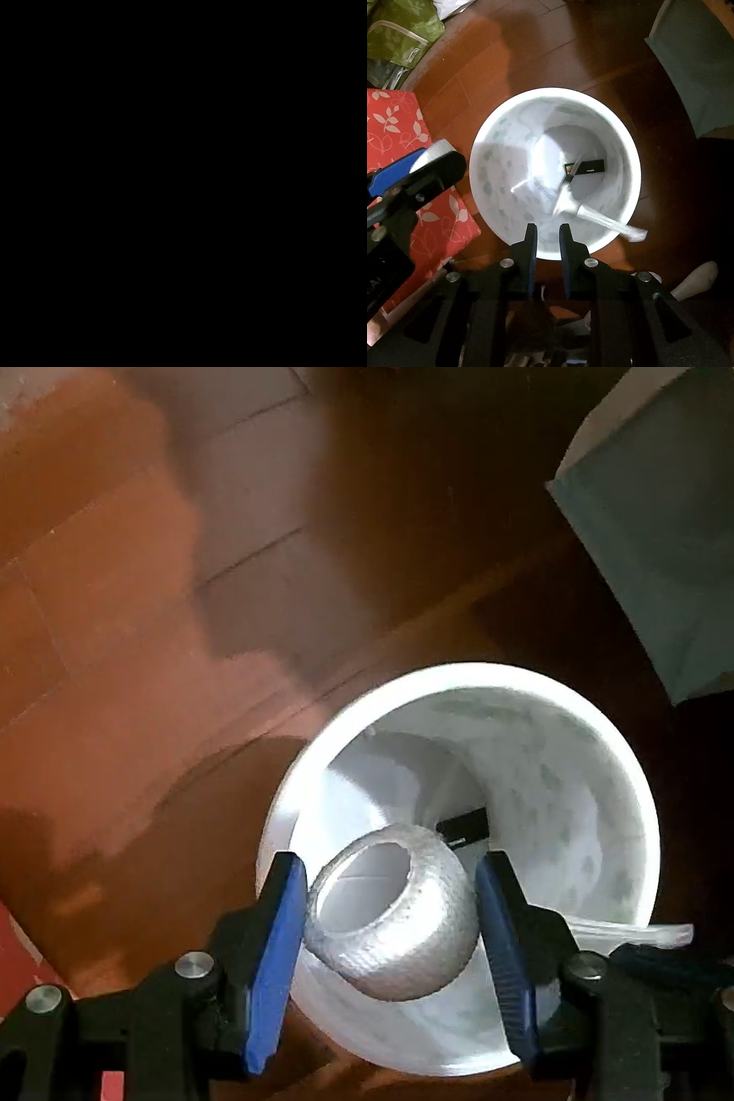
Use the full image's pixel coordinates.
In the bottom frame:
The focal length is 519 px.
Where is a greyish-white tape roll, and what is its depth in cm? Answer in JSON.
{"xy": [391, 928], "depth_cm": 10.1}
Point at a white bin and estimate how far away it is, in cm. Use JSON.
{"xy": [577, 799], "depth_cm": 27.3}
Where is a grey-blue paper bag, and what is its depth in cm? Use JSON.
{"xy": [704, 528], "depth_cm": 31.7}
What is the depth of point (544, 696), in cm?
22.0
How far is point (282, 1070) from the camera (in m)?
0.356
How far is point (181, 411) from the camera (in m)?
0.360
